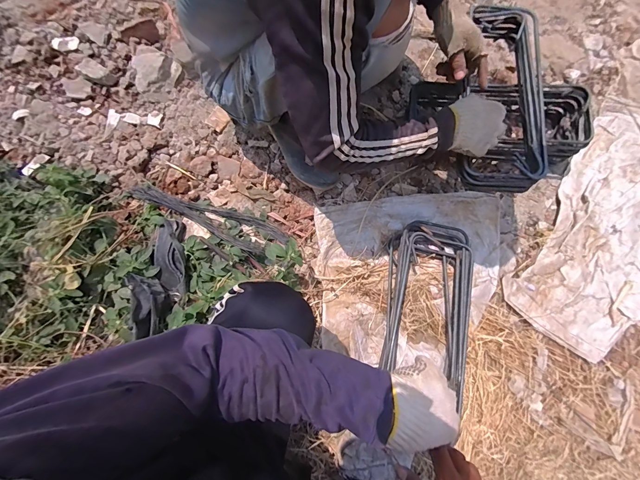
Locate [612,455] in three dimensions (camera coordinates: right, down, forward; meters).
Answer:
(0.632, 0.466, 0.635)

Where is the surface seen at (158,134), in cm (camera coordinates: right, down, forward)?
(-43.6, -28.6, 79.5)

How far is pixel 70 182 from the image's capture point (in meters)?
0.71

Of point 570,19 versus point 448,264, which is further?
point 570,19

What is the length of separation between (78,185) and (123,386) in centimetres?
72.2

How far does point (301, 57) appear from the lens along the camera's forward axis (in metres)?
0.33

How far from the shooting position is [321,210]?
722 mm

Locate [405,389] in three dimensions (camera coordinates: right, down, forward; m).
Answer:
(0.088, 0.155, 0.304)

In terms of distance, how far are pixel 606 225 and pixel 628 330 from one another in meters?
0.26

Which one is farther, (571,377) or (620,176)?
(620,176)

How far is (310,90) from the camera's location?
0.36 metres

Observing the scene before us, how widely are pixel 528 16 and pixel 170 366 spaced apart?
955 mm

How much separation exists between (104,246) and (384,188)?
70.8 cm

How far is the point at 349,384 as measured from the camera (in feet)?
0.99

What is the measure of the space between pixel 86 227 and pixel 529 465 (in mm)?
1146

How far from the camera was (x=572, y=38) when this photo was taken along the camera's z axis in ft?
2.80

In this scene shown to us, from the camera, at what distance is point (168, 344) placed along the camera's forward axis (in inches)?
11.82

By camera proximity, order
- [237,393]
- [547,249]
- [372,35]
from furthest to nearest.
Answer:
[547,249] → [372,35] → [237,393]

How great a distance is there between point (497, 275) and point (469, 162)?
1.037 ft

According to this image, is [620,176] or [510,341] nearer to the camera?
[510,341]

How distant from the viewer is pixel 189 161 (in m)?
0.78

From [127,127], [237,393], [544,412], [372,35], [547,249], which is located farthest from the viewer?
[127,127]

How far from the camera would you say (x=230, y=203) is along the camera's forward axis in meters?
0.76
